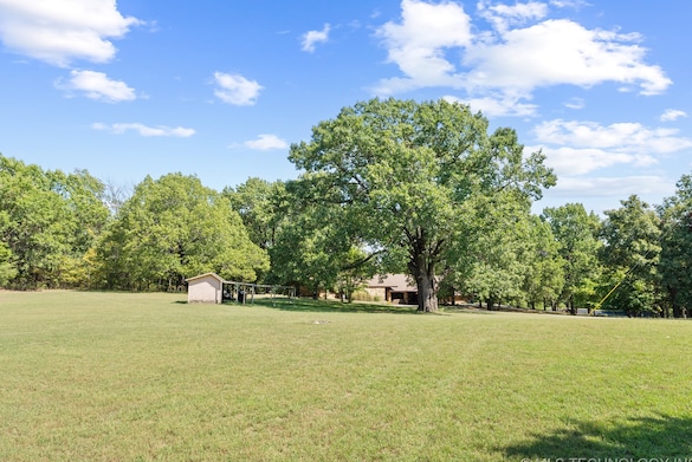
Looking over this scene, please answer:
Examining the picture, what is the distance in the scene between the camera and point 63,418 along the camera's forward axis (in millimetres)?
6289

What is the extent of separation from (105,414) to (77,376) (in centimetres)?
256

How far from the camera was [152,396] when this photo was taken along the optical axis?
283 inches

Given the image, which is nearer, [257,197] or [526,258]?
[526,258]

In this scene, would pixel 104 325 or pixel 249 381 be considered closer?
pixel 249 381

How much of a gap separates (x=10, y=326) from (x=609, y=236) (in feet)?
140

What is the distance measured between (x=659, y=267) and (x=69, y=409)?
135 feet

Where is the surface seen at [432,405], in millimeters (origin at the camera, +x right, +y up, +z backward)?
(1200, -2427, -6461)

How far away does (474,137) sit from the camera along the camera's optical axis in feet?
93.6

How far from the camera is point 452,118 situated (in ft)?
94.2

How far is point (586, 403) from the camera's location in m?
6.39

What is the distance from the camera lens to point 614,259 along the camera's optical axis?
40.7 meters

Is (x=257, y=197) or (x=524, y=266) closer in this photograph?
(x=524, y=266)

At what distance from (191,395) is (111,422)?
4.21 feet

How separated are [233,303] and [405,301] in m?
34.7

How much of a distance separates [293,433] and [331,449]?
2.24ft

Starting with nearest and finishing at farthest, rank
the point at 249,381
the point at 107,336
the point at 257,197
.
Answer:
the point at 249,381, the point at 107,336, the point at 257,197

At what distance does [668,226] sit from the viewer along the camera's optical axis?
121 feet

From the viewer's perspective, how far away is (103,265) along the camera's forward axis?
174 feet

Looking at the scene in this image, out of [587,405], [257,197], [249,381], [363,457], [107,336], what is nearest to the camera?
[363,457]

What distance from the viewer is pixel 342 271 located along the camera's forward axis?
31.6 meters

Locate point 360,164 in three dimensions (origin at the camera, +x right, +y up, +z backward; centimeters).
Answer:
(89, 414, -2902)

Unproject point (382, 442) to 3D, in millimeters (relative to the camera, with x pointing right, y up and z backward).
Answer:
(416, -2391, -5282)
